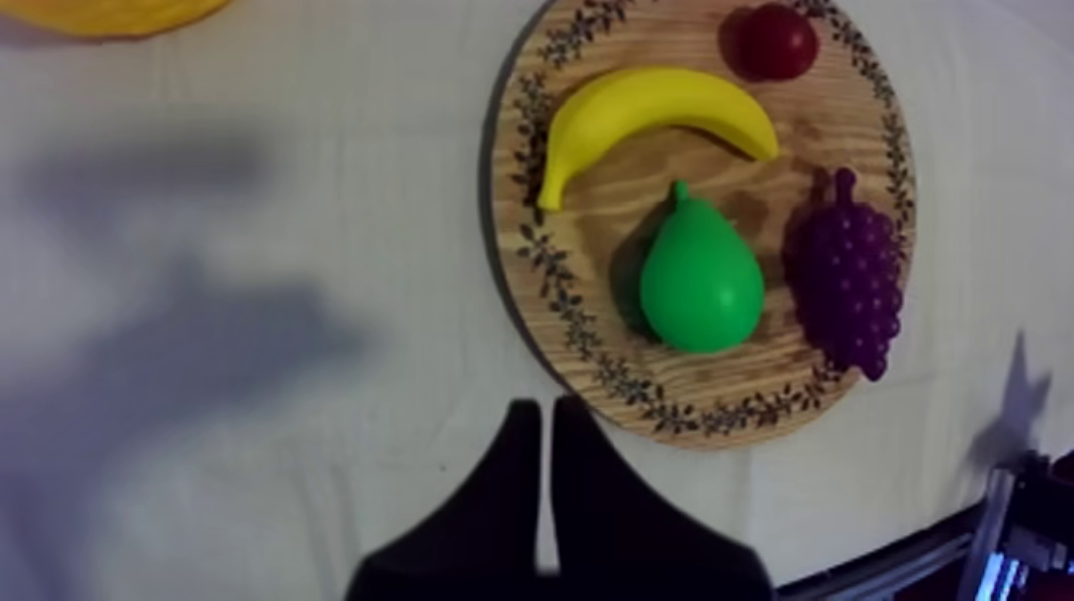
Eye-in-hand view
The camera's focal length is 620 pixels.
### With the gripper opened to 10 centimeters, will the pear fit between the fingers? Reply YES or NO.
YES

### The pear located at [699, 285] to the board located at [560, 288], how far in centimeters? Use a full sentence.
The real-world distance between the pear and the board is approximately 7.7 centimeters.

